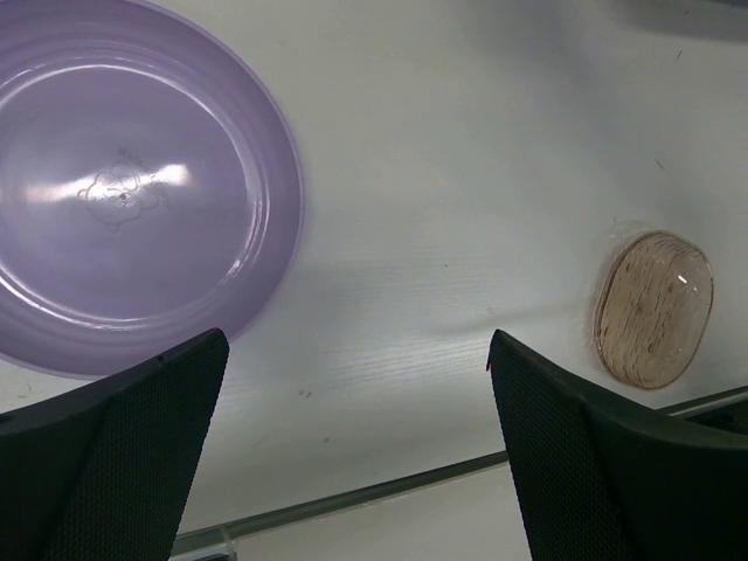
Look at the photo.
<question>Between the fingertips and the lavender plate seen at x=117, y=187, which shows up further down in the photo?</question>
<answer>the fingertips</answer>
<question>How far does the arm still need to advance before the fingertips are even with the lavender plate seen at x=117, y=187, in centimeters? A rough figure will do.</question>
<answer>12 centimeters</answer>
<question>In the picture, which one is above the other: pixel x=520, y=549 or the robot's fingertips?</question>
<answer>the robot's fingertips</answer>
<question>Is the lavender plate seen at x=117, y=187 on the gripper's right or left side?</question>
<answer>left</answer>
